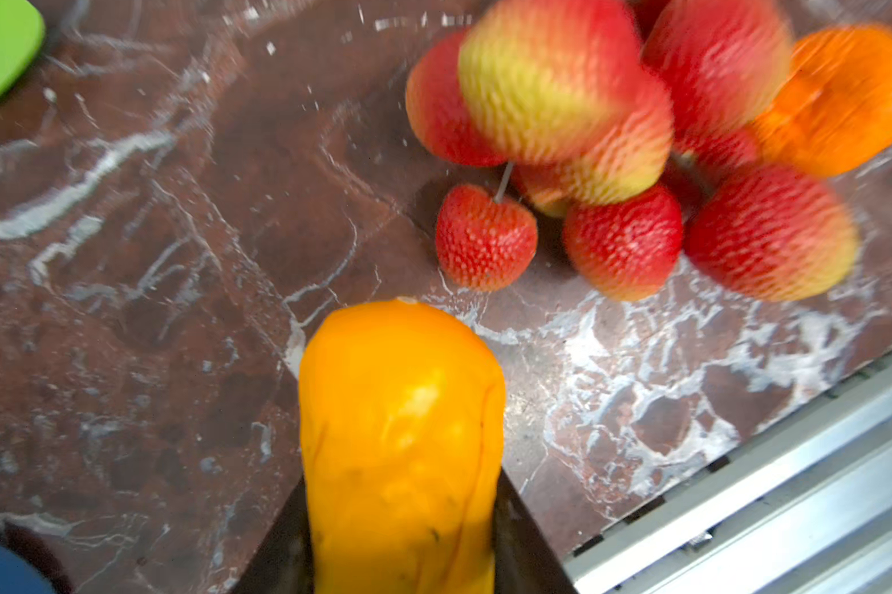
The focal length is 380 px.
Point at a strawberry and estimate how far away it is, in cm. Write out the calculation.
Pixel: (485, 237)
Endpoints: (437, 223), (531, 259)
Apparent size = sqrt((531 - 437)**2 + (259 - 223)**2) = 101 px
Actual size ~ 3.5 cm
Distance from the camera = focal length * actual size / apparent size = 380 * 3.5 / 101 = 13.2 cm
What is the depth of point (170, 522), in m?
0.161
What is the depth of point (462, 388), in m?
0.071
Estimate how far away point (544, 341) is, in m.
0.166
